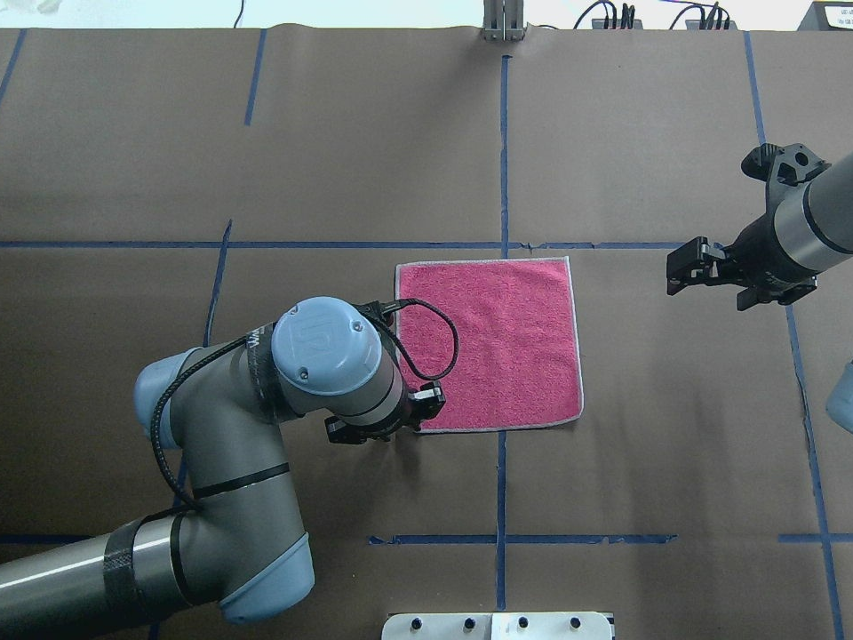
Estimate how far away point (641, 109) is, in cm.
98.2
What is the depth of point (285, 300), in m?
0.861
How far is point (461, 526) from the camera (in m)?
0.759
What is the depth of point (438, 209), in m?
0.920
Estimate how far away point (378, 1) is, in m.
1.197
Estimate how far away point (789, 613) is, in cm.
73.0
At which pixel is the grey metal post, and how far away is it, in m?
(504, 20), 0.992 m
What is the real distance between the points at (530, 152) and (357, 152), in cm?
26.3
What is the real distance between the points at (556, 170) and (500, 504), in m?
0.493
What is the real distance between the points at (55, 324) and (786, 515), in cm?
99.5
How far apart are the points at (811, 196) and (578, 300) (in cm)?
39.4
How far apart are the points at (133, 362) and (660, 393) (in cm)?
70.2
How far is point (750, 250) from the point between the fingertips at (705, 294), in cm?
14.4
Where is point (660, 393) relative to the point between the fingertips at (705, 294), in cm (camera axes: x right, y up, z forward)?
-3.1, -12.7, 9.2
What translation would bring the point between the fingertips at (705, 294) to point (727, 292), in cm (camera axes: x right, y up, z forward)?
7.5, 0.8, 14.6
